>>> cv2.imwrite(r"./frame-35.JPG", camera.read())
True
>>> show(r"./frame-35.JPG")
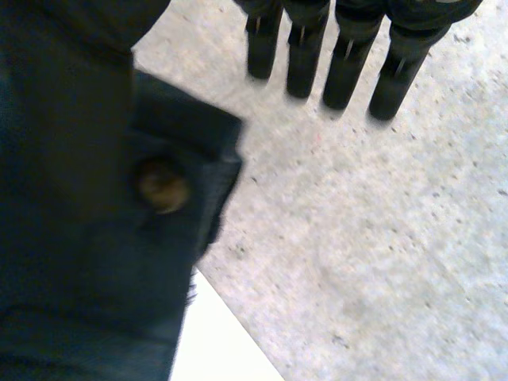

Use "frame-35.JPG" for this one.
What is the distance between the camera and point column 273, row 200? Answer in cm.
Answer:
51.5 cm from the camera.
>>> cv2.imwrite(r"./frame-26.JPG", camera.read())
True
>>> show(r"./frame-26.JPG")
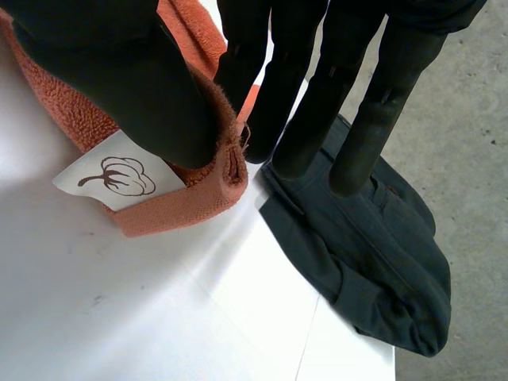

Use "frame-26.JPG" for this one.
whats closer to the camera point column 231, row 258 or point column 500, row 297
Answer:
Point column 231, row 258 is nearer.
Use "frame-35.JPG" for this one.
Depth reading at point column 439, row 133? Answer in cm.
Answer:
Maybe 48.9 cm.
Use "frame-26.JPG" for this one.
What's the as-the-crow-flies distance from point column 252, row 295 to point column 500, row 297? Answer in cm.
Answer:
I get 73.4 cm.
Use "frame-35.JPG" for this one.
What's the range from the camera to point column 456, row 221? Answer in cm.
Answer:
Maybe 47.5 cm.
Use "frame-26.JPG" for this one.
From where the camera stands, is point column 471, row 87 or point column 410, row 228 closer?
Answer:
Point column 410, row 228 is closest.
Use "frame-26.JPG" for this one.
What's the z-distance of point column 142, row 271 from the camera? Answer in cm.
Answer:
17.2 cm from the camera.
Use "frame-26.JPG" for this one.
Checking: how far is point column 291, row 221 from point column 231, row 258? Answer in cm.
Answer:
I'd say 8.0 cm.
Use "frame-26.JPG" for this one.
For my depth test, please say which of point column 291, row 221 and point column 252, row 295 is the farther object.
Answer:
That's point column 291, row 221.
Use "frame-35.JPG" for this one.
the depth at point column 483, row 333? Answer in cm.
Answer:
Looks like 45.8 cm.
